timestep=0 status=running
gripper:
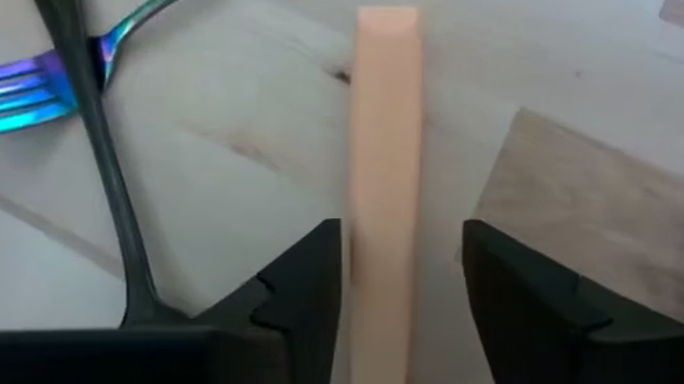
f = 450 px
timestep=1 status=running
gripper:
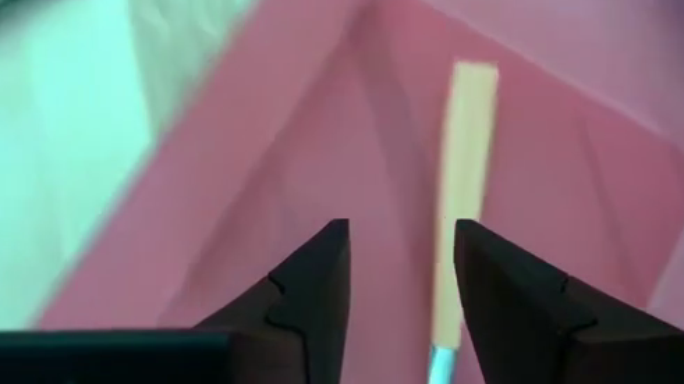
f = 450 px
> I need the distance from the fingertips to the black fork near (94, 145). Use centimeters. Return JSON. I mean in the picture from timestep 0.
{"estimate_cm": 9.1}
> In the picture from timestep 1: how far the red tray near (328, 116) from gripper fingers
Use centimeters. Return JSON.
{"estimate_cm": 9.4}
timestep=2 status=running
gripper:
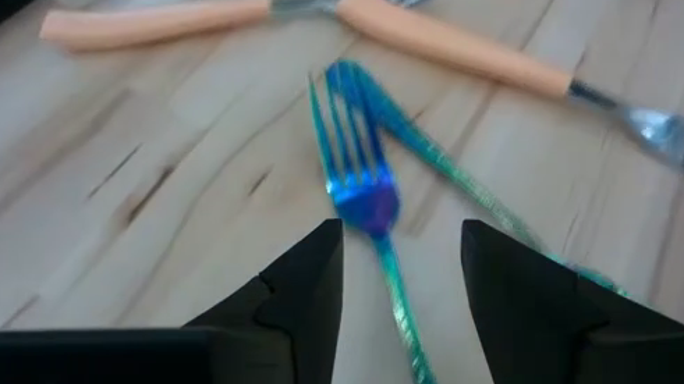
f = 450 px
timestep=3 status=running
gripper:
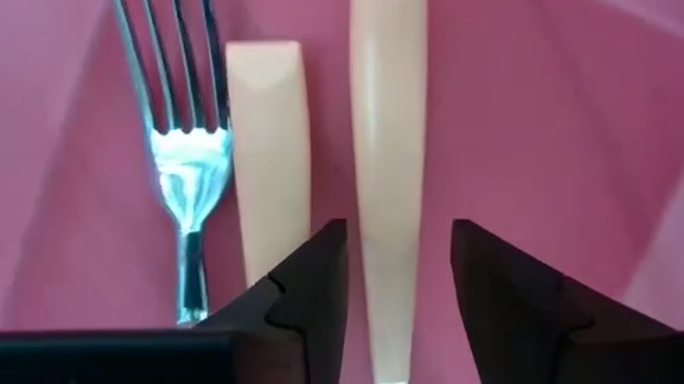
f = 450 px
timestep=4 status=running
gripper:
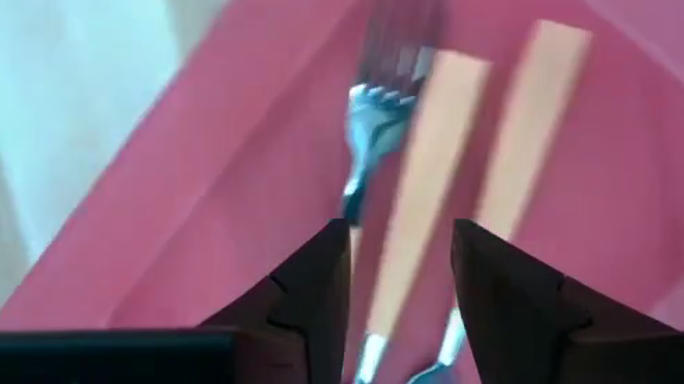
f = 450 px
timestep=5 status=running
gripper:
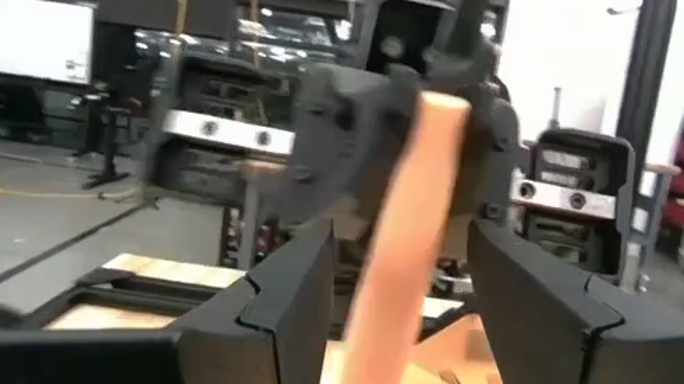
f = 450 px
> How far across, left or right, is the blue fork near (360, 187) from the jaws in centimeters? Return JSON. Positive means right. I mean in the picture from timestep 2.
{"right_cm": -1.1}
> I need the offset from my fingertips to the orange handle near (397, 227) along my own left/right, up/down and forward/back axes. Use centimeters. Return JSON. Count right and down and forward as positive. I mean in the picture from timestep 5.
{"right_cm": -0.1, "down_cm": -0.3, "forward_cm": 0.1}
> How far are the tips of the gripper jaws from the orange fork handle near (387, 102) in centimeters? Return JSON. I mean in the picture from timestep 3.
{"estimate_cm": 3.3}
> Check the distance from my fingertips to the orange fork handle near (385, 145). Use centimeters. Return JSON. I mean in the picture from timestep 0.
{"estimate_cm": 2.6}
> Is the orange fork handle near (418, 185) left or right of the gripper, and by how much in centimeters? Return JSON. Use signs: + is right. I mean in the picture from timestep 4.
{"right_cm": 1.2}
